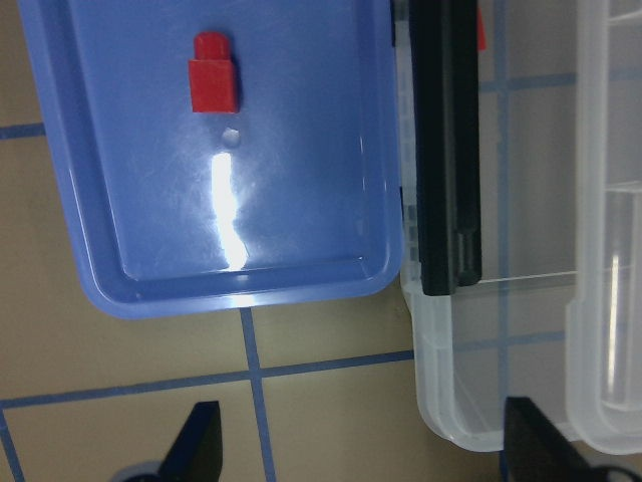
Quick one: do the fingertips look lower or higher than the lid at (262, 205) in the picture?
lower
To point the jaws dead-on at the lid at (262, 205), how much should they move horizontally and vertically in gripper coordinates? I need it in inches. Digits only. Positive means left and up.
2.6, 2.4
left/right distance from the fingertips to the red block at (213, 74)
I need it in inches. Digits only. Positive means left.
3.7
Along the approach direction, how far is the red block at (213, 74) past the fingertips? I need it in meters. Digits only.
0.198
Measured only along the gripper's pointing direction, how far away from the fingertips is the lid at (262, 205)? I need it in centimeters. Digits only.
24.4
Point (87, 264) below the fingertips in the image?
no
